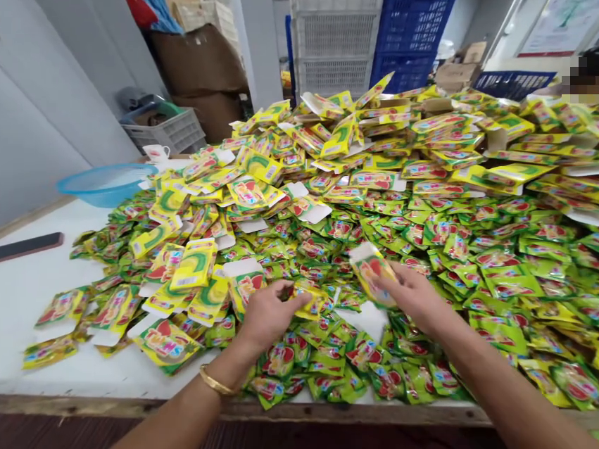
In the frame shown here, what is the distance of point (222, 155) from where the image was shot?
0.475 m

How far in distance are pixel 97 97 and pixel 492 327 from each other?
85.89 inches

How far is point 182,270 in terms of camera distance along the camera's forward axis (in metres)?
0.374

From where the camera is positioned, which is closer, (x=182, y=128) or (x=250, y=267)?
(x=250, y=267)

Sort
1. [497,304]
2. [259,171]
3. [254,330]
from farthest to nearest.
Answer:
[259,171]
[497,304]
[254,330]

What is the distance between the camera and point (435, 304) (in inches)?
9.36

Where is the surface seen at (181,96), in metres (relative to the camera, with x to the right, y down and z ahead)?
(-1.003, -1.457, 2.014)

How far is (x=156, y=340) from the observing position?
0.341 meters

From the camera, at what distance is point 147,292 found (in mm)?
376

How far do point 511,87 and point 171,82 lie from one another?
3118 mm

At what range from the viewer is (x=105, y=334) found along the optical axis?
36.8 cm

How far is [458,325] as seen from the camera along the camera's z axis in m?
0.214

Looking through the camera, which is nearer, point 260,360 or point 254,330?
point 254,330

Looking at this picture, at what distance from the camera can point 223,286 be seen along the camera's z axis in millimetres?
364

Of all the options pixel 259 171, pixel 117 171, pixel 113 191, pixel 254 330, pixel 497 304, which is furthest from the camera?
pixel 117 171

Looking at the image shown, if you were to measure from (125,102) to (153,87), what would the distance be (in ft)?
1.162

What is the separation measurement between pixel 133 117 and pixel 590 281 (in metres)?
2.297

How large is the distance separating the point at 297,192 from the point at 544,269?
0.433 m

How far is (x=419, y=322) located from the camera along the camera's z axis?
0.238 metres

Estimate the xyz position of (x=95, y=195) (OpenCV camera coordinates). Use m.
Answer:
(-0.665, -0.126, 0.765)

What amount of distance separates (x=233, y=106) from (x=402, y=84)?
1675mm

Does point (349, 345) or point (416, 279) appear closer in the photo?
point (416, 279)

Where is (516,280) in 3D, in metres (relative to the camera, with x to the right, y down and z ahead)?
(0.317, 0.108, 0.303)
